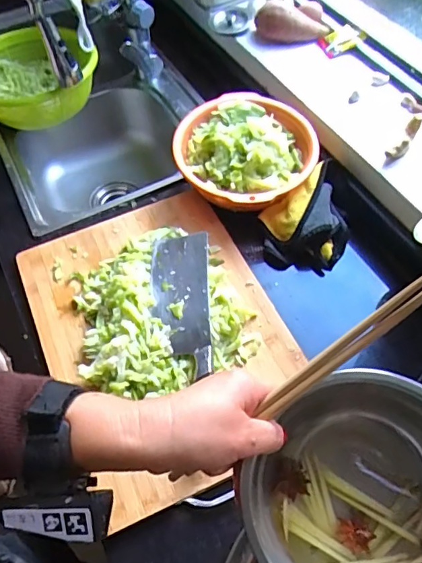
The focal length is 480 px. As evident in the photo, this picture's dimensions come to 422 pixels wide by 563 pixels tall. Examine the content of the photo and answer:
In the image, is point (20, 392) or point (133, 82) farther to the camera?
point (133, 82)

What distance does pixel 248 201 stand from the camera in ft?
2.266

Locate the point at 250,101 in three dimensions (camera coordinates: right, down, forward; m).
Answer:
(0.064, -0.293, 0.779)

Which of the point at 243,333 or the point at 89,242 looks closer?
the point at 243,333

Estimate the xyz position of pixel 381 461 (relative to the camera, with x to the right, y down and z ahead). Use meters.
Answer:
(0.138, 0.146, 0.388)

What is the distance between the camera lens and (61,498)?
1.005 feet

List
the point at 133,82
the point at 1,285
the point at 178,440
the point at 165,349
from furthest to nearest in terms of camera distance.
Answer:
the point at 1,285, the point at 133,82, the point at 165,349, the point at 178,440

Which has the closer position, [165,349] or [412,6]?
[165,349]

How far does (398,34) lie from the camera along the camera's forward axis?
1.011 meters

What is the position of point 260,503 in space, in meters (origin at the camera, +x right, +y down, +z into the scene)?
(0.036, 0.159, 0.343)

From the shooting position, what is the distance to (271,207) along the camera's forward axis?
2.415 feet

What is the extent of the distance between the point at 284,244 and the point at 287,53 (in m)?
0.366

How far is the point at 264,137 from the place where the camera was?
0.715 metres

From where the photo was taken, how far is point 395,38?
1022mm

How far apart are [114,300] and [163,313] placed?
6.9 centimetres

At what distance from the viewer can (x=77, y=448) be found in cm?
29.9

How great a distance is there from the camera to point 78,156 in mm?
1056

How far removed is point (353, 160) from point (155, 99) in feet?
1.442

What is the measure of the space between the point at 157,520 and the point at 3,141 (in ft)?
2.518

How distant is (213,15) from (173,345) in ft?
2.171

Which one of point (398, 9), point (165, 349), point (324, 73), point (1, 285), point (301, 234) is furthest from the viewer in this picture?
point (1, 285)

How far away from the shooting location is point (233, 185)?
705 millimetres

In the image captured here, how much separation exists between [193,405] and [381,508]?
0.178 meters
